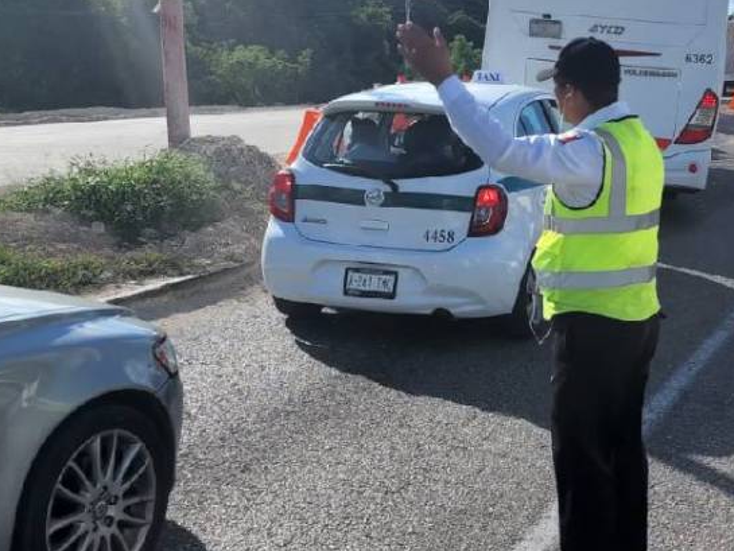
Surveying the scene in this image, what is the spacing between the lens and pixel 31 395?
3.17 metres

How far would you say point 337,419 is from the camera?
5.19 meters

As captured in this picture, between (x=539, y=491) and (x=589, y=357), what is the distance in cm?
132

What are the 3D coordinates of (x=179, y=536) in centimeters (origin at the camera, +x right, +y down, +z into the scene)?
(-69, 97, 398)

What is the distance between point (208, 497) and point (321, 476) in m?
0.49

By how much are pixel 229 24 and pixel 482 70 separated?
181 ft

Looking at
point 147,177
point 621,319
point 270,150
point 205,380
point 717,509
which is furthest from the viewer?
point 270,150

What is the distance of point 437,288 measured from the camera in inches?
240

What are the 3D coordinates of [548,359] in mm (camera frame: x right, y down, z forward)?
(1086, 496, 6078)

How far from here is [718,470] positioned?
4.46 m

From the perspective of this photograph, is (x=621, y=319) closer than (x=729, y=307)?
Yes

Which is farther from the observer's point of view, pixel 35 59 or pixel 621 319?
pixel 35 59

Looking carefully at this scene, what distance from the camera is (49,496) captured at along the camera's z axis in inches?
128

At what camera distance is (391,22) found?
6863 centimetres

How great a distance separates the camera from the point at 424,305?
6.13 meters

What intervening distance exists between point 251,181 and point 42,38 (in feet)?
130

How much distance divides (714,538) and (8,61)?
4713 centimetres

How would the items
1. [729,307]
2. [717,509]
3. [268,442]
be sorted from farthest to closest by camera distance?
[729,307]
[268,442]
[717,509]

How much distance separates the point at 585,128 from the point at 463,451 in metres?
2.08

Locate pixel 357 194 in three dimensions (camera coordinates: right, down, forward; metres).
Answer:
(-0.05, -0.49, 6.23)

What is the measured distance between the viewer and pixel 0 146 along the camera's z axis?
2142cm

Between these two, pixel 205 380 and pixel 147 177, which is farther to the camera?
pixel 147 177

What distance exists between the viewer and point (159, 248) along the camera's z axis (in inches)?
360
